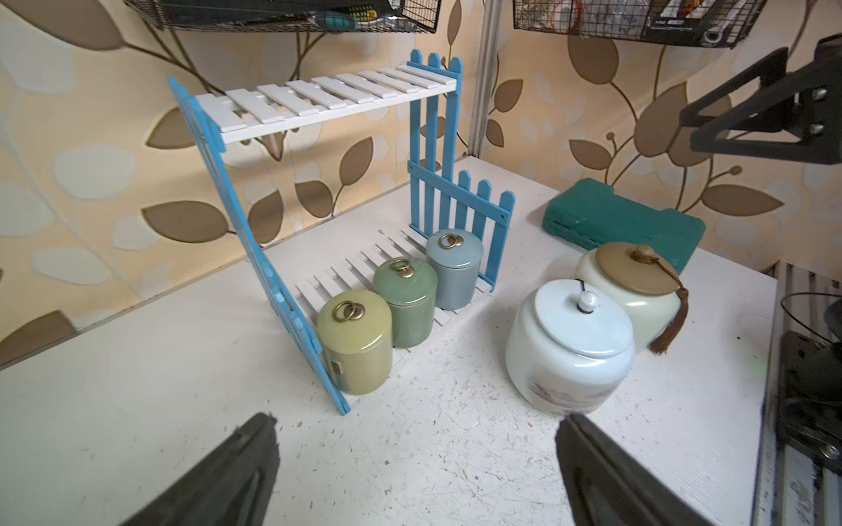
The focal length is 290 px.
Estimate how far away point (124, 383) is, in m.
0.36
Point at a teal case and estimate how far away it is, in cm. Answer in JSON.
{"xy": [589, 216], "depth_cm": 56.2}
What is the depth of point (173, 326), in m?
0.43
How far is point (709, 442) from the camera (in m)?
0.33
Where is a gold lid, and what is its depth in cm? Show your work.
Position in the image: (621, 258)
Edge pixels: (633, 291), (640, 245)
Size in the image = √((640 - 633)² + (291 - 245)²) = 47 px
Physical size ≈ 5.8 cm
Distance from the camera = focal length · physical size / size in the image = 290 · 5.8 / 47 = 35.8 cm
